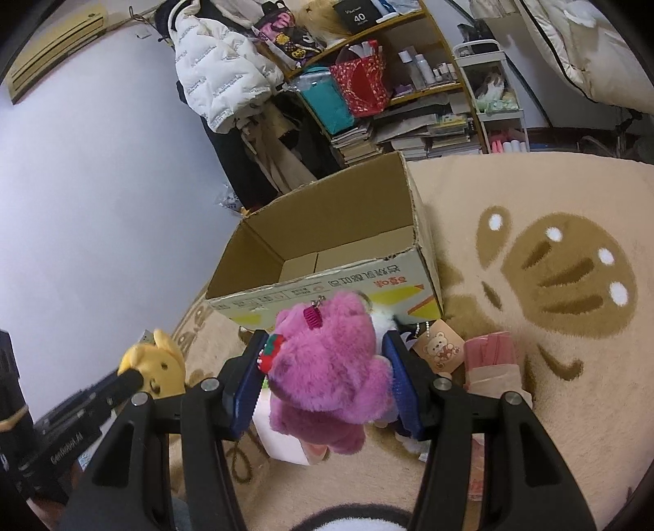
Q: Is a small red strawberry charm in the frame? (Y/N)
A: Y
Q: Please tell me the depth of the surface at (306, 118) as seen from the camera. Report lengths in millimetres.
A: 1139
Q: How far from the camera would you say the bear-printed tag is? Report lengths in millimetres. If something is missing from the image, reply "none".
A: 209
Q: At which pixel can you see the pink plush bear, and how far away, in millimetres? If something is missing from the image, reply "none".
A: (331, 371), 87 millimeters
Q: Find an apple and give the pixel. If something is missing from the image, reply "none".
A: none
